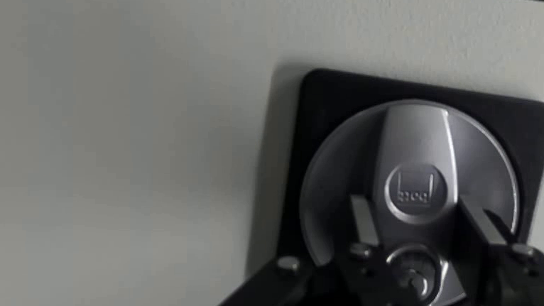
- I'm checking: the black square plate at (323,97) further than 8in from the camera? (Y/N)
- N
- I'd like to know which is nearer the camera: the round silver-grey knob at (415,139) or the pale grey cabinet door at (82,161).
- Should be the round silver-grey knob.
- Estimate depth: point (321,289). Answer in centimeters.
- Looks like 11.7cm.
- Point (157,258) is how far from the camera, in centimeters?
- Somewhere near 18.1cm.
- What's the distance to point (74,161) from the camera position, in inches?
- Its depth is about 7.1in.
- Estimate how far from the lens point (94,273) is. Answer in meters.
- The camera is 0.184m from point (94,273).
